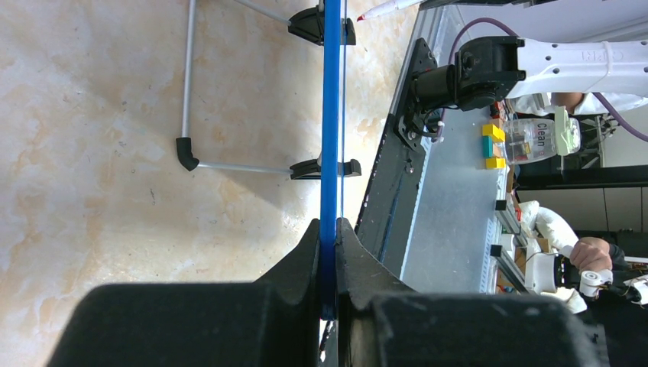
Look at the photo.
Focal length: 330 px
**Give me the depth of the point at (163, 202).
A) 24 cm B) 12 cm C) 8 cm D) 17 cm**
A) 24 cm

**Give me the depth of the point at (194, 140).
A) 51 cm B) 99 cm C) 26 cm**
C) 26 cm

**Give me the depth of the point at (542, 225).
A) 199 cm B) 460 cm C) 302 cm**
C) 302 cm

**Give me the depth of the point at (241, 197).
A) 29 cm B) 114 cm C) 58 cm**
A) 29 cm

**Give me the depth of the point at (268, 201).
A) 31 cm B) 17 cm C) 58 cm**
A) 31 cm

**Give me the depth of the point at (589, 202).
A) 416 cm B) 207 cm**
A) 416 cm

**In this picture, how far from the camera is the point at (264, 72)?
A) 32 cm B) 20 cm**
A) 32 cm

